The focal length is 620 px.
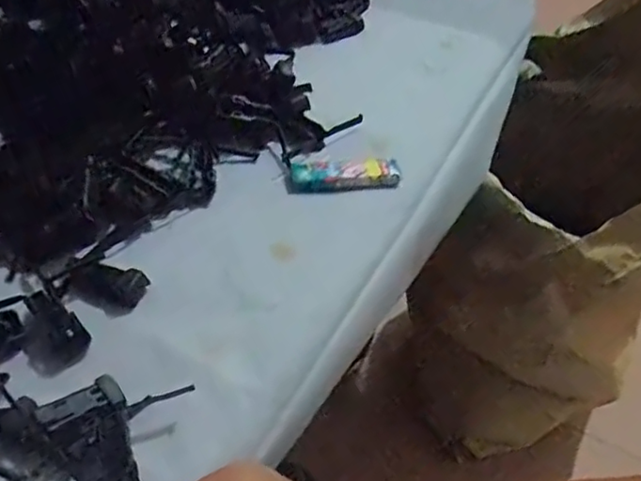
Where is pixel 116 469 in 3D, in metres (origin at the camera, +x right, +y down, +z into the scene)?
(-0.098, 0.110, 0.296)

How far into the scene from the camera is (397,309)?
941mm

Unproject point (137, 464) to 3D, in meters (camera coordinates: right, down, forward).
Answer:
(-0.089, 0.110, 0.302)

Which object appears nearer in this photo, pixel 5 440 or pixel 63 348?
pixel 5 440

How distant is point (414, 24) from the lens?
1.998 feet

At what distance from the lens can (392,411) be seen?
95.8cm

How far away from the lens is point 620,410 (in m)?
0.92

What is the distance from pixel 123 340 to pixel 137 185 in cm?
11.3

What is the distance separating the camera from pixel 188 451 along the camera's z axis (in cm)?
31.8

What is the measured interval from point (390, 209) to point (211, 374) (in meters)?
0.18

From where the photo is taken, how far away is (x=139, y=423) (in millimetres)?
314

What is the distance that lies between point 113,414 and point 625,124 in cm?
61.3

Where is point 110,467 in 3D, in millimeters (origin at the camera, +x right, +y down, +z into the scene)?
(-100, 108, 295)

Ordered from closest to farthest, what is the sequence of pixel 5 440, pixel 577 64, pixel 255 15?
pixel 5 440 < pixel 255 15 < pixel 577 64

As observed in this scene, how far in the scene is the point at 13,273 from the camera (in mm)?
384

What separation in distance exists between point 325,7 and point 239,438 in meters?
0.42

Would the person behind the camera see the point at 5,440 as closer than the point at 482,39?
Yes

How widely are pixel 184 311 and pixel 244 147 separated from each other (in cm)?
15.1

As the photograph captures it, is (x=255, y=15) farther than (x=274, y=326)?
Yes

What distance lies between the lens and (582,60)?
2.305 feet

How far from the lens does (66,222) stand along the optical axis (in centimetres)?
40.8

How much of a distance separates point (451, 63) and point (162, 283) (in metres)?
0.34

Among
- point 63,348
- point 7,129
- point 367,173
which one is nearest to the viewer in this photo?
point 63,348
